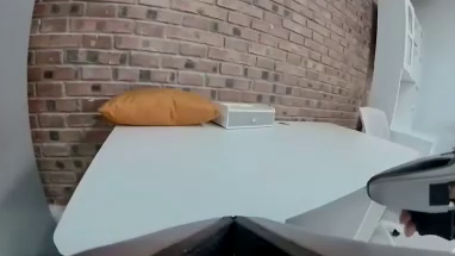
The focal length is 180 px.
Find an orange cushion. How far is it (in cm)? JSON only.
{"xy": [144, 106], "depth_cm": 51.3}
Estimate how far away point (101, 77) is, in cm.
55.8
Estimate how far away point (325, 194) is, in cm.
28.5
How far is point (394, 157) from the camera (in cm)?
55.1
